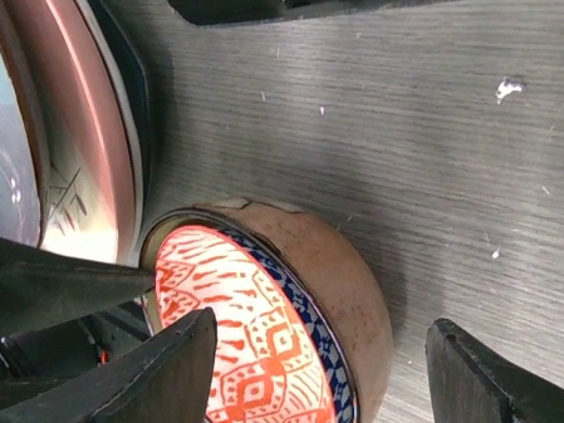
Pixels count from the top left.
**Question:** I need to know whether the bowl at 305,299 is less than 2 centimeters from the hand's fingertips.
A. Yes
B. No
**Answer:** B

